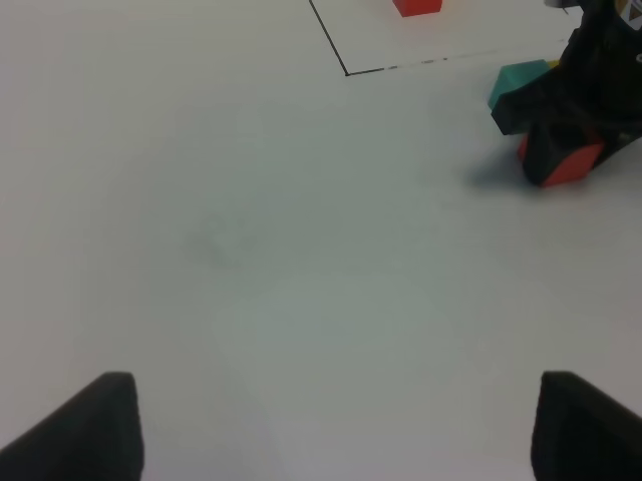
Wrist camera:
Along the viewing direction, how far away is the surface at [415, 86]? approx. 46.8 centimetres
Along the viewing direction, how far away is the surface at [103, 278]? approx. 36.4 centimetres
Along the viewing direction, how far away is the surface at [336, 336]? approx. 34.7 centimetres
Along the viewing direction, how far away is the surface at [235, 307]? approx. 35.5 centimetres
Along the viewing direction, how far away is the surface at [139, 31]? approx. 49.3 centimetres
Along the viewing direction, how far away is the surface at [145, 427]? approx. 31.3 centimetres
